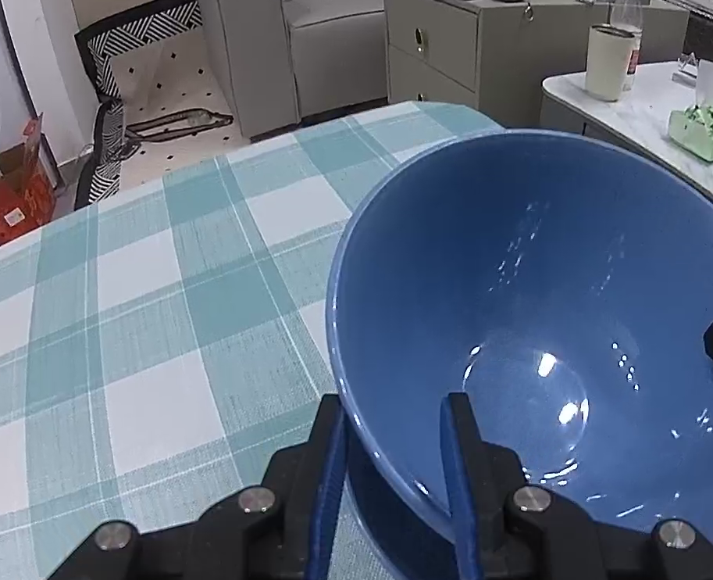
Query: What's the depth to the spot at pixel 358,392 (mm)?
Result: 126 mm
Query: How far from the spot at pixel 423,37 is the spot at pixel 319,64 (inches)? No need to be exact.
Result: 18 in
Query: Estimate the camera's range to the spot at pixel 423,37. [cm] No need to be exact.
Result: 95 cm
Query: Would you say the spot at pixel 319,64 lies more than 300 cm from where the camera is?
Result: no
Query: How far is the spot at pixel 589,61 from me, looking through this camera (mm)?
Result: 703 mm
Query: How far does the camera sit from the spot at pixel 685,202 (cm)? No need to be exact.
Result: 16 cm
